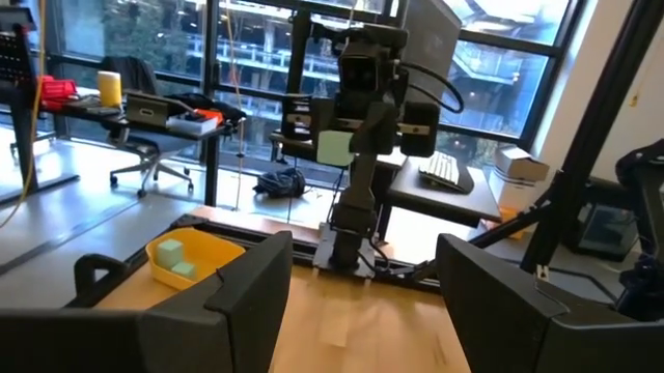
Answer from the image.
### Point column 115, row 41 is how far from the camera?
3.32 m

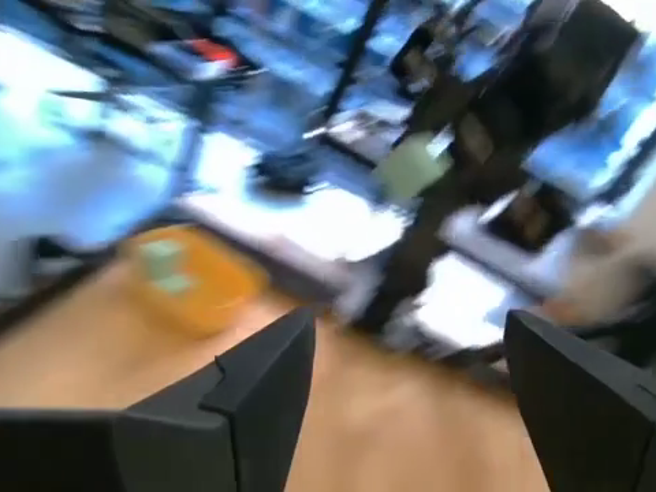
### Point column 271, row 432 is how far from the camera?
0.07 m

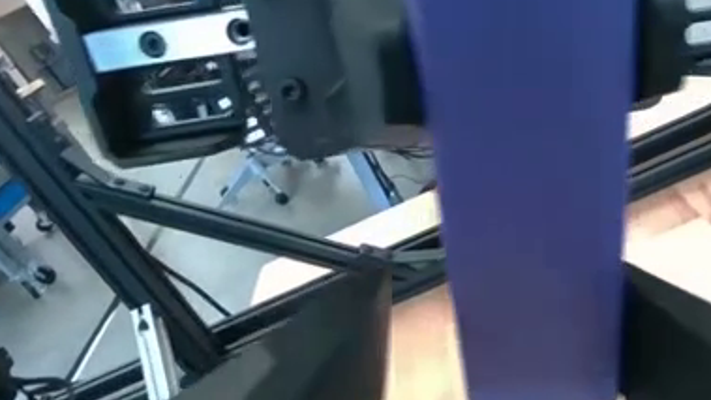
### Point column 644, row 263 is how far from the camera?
0.46 m

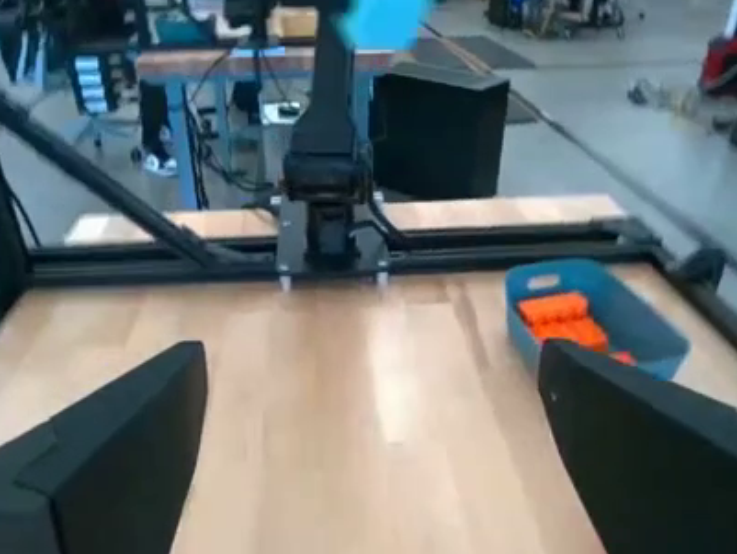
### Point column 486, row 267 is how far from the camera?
0.69 m

